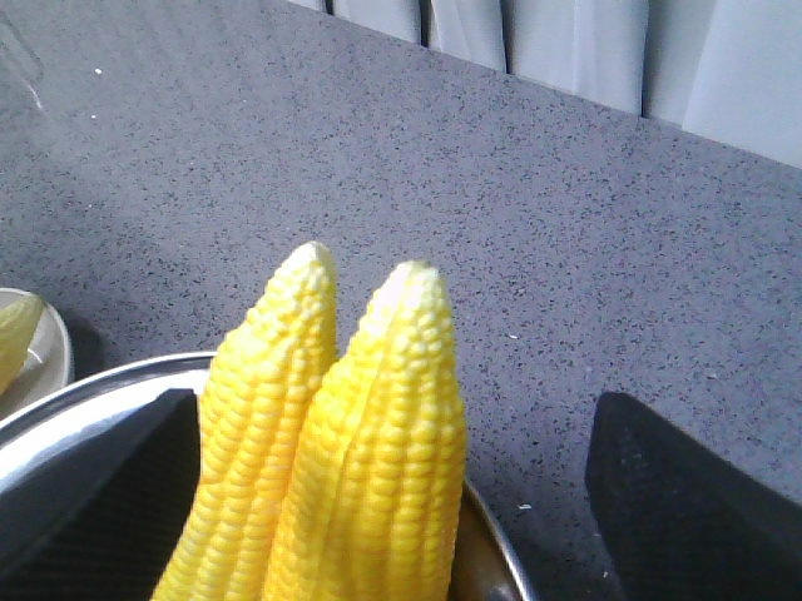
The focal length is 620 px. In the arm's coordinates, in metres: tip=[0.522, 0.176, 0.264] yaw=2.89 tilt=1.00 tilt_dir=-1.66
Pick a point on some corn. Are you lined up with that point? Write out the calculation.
Corn: at (366, 531)
Spot straight below the gripper: (424, 478)
Gap right in the image ≈ -0.014 m
Gap up in the image ≈ -0.009 m
Image right, in the arm's axes = (cos(yaw), sin(yaw)) = (cos(2.89), sin(2.89)) = (-0.969, 0.249)
Image up, in the arm's axes = (-sin(yaw), cos(yaw)) = (-0.249, -0.969)
Move = gap right × image right + gap up × image up = -0.014 × (-0.969, 0.249) + (-0.009) × (-0.249, -0.969) = (0.016, 0.005) m
Target = tip + move = (0.522, 0.176) + (0.016, 0.005) = (0.538, 0.181) m
Distance to move = √(0.016² + 0.005²) = 0.017 m
Lined up (within 0.02 m)? 0.017 < 0.02, so yes
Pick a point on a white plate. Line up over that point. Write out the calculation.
White plate: at (45, 372)
Spot straight below the gripper: (424, 478)
Gap right in the image ≈ -0.272 m
Gap up in the image ≈ 0.137 m
Image right, in the arm's axes = (cos(yaw), sin(yaw)) = (cos(2.89), sin(2.89)) = (-0.969, 0.249)
Image up, in the arm's axes = (-sin(yaw), cos(yaw)) = (-0.249, -0.969)
Move = gap right × image right + gap up × image up = -0.272 × (-0.969, 0.249) + 0.137 × (-0.249, -0.969) = (0.229, -0.200) m
Target = tip + move = (0.522, 0.176) + (0.229, -0.200) = (0.751, -0.024) m
Distance to move = √(0.229² + (-0.200)²) = 0.304 m
Already lined up (within 0.02 m)? 0.304 ≥ 0.02, so no
